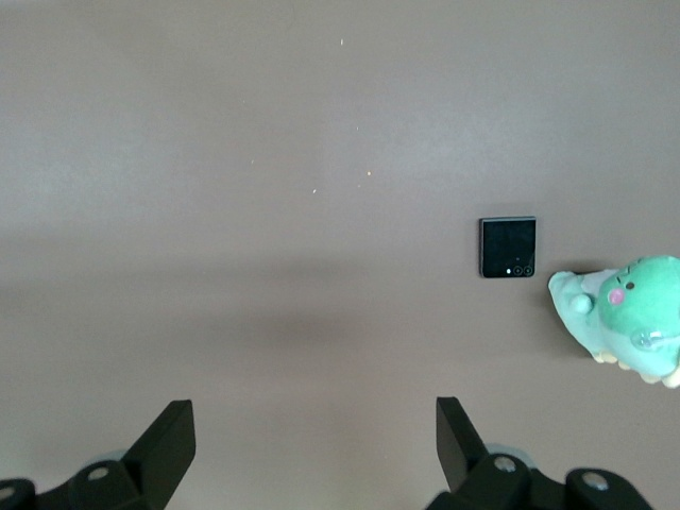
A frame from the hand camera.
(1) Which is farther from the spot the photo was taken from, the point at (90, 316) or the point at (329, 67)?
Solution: point at (90, 316)
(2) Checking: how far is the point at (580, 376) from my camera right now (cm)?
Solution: 58.4
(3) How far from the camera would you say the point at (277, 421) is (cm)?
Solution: 63.9
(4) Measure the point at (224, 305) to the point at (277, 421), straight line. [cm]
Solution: 19.9
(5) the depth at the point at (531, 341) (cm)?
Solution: 58.4
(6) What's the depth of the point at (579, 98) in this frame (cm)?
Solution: 53.2
